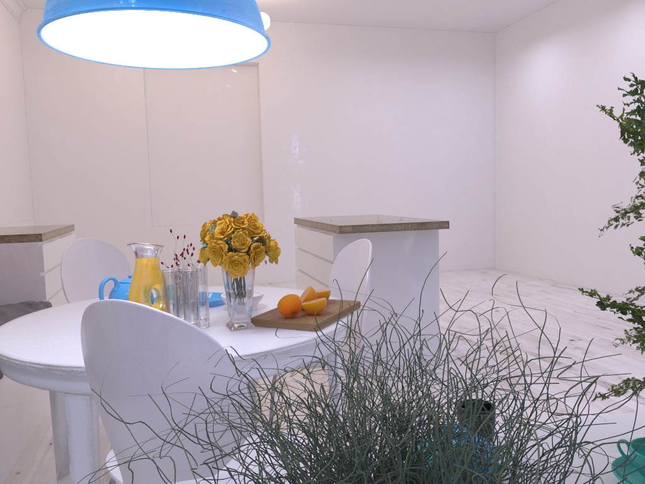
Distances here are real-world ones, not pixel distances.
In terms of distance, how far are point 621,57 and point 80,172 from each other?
535cm

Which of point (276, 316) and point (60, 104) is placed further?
point (60, 104)

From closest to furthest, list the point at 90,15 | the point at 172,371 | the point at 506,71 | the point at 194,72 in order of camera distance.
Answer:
1. the point at 172,371
2. the point at 90,15
3. the point at 194,72
4. the point at 506,71

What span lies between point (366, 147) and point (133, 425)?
19.1 ft

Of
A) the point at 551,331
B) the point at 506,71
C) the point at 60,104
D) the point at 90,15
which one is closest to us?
the point at 90,15

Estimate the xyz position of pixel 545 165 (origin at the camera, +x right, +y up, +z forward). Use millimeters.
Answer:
(2438, 836, 6099)

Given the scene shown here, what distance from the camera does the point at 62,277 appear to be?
237 cm

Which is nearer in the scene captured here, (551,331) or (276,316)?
(276,316)

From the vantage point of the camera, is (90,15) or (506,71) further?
(506,71)

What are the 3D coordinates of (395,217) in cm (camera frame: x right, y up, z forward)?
(49, 17, 379)

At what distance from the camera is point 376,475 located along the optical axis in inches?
18.7

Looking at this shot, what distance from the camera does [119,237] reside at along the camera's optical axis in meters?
5.97

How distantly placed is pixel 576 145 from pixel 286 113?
10.1ft

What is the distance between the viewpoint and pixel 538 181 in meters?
6.24

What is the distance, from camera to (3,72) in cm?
494

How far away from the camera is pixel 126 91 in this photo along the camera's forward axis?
5.87 metres

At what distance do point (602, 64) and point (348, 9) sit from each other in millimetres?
2562

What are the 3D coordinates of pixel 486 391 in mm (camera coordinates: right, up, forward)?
(831, -754, 2829)

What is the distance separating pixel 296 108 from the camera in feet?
20.8

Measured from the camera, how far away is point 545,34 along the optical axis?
5992mm

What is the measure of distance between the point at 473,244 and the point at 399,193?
120cm

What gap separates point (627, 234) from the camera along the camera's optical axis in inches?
199
